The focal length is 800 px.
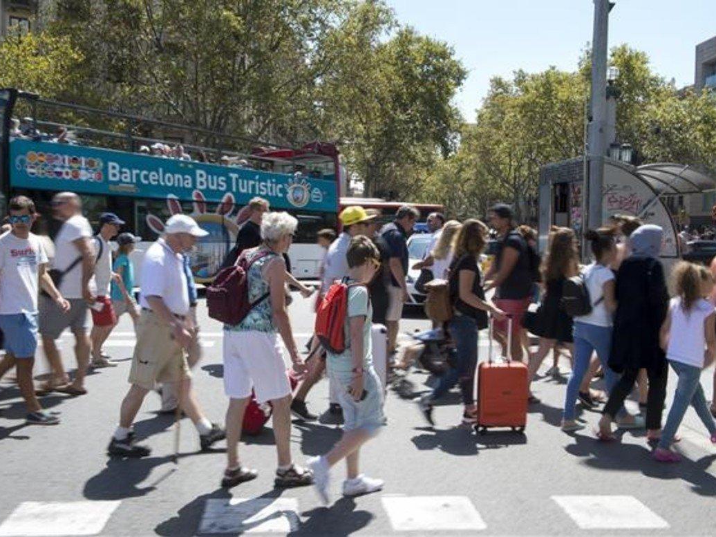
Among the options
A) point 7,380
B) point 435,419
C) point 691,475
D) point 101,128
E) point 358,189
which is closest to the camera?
point 691,475

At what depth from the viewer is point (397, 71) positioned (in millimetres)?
50869

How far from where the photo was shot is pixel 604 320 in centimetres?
634

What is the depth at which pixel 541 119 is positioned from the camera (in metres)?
48.9

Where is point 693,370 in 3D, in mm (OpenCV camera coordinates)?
(2350, 712, 5615)

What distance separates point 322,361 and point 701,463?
2.92m

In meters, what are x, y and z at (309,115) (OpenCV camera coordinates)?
(-1.86, -5.95, 31.15)

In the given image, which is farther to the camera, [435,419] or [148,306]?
[435,419]

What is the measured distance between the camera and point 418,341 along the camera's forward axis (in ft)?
26.1

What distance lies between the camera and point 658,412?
5990 mm

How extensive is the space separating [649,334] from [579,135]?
1775 inches

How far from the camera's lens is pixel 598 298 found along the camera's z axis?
628cm

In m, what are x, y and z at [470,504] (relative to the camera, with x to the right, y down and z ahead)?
(0.67, 1.42, 4.80)

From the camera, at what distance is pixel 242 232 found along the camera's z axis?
7733 mm

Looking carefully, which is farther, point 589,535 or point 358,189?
point 358,189

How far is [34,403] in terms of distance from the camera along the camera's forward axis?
21.7ft

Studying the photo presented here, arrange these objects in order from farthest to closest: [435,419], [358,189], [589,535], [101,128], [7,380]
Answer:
[358,189] > [101,128] > [7,380] > [435,419] > [589,535]

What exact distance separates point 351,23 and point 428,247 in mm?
19680

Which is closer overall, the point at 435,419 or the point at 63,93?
the point at 435,419

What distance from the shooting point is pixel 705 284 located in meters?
5.71

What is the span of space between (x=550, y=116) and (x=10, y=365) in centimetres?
4552

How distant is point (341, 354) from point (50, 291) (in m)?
3.45

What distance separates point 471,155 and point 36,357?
60.0 metres
